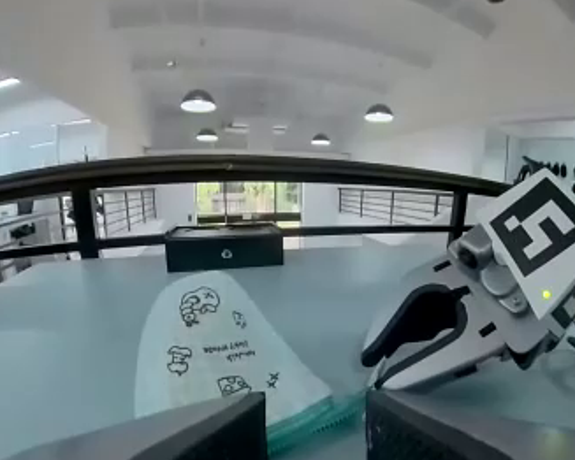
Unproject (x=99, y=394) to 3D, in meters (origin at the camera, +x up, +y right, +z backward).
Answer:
(-0.142, -0.176, -0.191)

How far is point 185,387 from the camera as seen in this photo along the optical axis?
167mm

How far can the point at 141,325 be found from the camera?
32.0 cm

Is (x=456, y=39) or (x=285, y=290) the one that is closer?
(x=285, y=290)

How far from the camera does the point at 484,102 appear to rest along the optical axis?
3.816 meters

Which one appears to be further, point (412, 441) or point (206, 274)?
point (206, 274)

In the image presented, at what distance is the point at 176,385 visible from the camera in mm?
167

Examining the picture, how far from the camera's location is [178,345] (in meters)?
0.196

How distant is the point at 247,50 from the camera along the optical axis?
4207 millimetres

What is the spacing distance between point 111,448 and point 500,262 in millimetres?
221

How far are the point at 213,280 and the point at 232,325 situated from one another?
5.5 cm

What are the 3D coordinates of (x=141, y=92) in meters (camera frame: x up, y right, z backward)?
(2.772, -2.904, -4.822)

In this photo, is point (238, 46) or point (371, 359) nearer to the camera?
point (371, 359)

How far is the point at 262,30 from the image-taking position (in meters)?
3.821

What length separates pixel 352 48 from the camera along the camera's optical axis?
4193mm

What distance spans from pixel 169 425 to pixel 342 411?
0.156m

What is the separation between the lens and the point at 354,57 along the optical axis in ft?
14.435

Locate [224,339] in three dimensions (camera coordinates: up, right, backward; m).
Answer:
(-0.092, -0.055, -0.213)

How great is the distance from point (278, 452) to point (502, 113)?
17.863 ft

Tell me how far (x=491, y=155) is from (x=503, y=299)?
18.767ft

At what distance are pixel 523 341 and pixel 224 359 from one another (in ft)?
0.725

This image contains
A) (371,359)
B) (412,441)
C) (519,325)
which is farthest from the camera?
(371,359)

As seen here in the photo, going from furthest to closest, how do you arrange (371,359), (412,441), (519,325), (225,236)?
(225,236) → (371,359) → (519,325) → (412,441)
